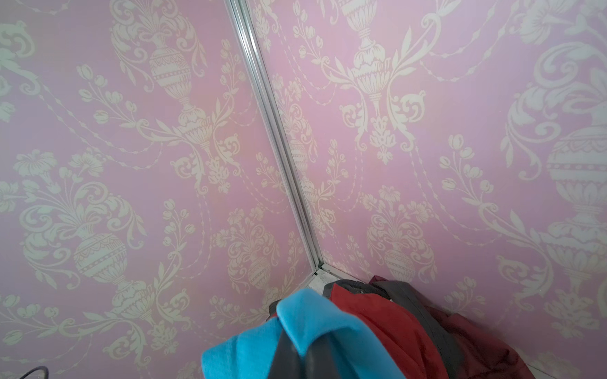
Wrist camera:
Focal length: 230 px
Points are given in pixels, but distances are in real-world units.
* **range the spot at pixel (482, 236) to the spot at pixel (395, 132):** 23 centimeters
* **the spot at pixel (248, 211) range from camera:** 68 centimeters
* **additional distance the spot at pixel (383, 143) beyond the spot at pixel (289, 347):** 40 centimeters
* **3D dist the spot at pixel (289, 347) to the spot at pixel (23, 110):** 58 centimeters
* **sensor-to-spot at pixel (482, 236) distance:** 42 centimeters
